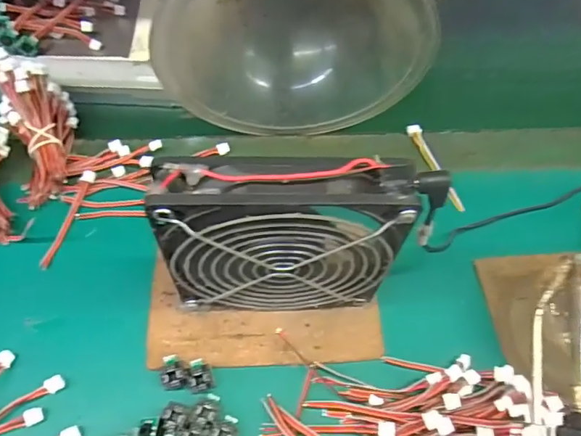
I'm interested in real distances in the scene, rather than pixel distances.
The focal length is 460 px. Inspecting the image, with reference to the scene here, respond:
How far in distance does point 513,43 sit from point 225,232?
0.417m

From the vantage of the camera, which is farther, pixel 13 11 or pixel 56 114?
pixel 13 11

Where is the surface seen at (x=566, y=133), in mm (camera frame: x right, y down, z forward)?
(241, -74, 400)

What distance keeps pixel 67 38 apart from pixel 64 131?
0.136 meters

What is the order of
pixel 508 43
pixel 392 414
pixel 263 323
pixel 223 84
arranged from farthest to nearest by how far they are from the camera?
1. pixel 508 43
2. pixel 223 84
3. pixel 263 323
4. pixel 392 414

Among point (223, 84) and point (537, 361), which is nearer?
point (537, 361)

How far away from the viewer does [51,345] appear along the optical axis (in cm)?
27.8

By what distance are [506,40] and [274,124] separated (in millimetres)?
282

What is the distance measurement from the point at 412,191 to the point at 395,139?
0.188m

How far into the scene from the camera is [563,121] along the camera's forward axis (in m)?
0.464

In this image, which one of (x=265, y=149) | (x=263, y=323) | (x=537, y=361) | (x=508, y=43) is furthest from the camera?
(x=508, y=43)

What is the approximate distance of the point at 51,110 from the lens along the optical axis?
34.1 centimetres

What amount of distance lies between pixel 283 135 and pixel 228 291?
15.9 cm

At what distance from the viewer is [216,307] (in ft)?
0.948

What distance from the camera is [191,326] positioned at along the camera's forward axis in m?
0.280

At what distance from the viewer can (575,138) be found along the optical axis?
39.9 cm

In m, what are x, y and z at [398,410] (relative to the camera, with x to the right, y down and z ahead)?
(0.061, 0.109, 0.257)

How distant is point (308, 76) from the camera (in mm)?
341

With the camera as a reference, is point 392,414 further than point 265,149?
No

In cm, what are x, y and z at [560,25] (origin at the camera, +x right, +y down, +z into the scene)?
(27.1, -19.3, 46.2)

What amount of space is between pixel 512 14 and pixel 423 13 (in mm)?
269

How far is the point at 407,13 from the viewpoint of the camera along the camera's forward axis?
0.271 m

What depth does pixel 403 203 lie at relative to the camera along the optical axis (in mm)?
197
